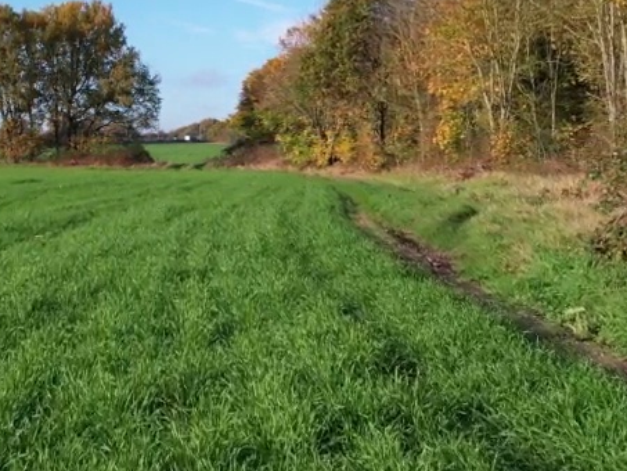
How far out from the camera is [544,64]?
117 feet

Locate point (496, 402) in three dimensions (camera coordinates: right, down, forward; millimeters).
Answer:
(1151, 1083, 5509)

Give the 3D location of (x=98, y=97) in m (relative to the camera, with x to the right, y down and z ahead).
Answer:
(-19.97, -12.71, 66.79)

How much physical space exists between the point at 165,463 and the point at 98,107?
220 ft

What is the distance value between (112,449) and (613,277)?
24.6ft

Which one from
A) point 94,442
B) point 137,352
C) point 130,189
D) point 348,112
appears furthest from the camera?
point 348,112

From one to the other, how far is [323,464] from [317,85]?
166 ft

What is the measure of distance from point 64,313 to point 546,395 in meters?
4.55

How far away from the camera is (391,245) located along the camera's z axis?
16.0m

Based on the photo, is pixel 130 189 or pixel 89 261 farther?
pixel 130 189

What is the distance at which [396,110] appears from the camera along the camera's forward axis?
49043 millimetres

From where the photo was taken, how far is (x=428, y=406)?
5178 mm

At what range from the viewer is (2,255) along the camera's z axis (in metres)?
11.7

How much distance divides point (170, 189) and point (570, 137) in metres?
16.3

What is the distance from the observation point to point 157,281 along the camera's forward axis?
9409 millimetres

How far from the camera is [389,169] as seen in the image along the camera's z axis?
4752cm

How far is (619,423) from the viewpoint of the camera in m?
4.97

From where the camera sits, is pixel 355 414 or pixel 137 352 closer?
pixel 355 414

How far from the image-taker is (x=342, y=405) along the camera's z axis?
5000 mm

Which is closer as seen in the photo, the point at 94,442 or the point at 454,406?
the point at 94,442

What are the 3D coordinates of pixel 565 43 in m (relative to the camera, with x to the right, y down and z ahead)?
(10.38, -8.31, 34.06)

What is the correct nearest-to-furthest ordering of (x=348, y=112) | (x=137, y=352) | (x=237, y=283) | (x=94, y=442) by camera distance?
(x=94, y=442), (x=137, y=352), (x=237, y=283), (x=348, y=112)

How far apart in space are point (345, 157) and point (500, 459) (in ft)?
164
